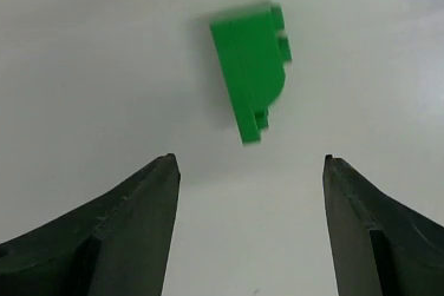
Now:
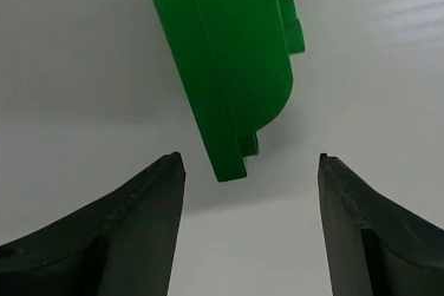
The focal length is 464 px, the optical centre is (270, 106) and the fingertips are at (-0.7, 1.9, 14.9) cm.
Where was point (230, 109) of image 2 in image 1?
[249, 91]
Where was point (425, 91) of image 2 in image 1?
[378, 95]
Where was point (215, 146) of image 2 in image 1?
[242, 118]
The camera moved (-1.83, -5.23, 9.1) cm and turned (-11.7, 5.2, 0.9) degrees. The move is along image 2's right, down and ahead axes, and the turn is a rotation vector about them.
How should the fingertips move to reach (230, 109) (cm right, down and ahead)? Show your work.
Match in image 1: (249, 91)
Lens distortion: small
With the camera's turn undone = (249, 91) rotated by (11.7, -5.2, -0.9) degrees = (204, -6)
Shift in y = -6 − 109 = -115 px
Pixels from centre = -6 − 106 = -112 px
Depth = (focal length × move down − pixels from centre × move ahead) ÷ shift = (464 × (-5.23) − (-112) × 9.1) ÷ (-115) = (-2426.72 − (-1019.2)) ÷ (-115) = -1407.52 ÷ (-115) = 12.2 cm
Right of the camera = (x − centre x) × depth ÷ focal length = (230 − 270) × 12.2 ÷ 464 = -1.1 cm
Down from the camera = (y − centre y) × depth ÷ focal length = (109 − 106) × 12.2 ÷ 464 = 0.1 cm
Offset = (right, down, depth) − fingertips = (-1.1, 0.1, 12.2) − (-0.7, 1.9, 14.9) = (-0.4, -1.8, -2.7) cm
Between the fingers? no
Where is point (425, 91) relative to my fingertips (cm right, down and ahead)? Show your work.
Match in image 1: (378, 95)
Lens distortion: small
With the camera's turn undone = (378, 95) rotated by (11.7, -5.2, -0.9) degrees = (336, -2)
Shift in y = -2 − 91 = -93 px
Pixels from centre = -2 − 106 = -108 px
Depth = (focal length × move down − pixels from centre × move ahead) ÷ shift = (464 × (-5.23) − (-108) × 9.1) ÷ (-93) = (-2426.72 − (-982.8)) ÷ (-93) = -1443.92 ÷ (-93) = 15.5 cm
Right of the camera = (x − centre x) × depth ÷ focal length = (425 − 270) × 15.5 ÷ 464 = 5.2 cm
Down from the camera = (y − centre y) × depth ÷ focal length = (91 − 106) × 15.5 ÷ 464 = -0.5 cm
Offset = (right, down, depth) − fingertips = (5.2, -0.5, 15.5) − (-0.7, 1.9, 14.9) = (5.9, -2.4, 0.6) cm
Between the fingers? no
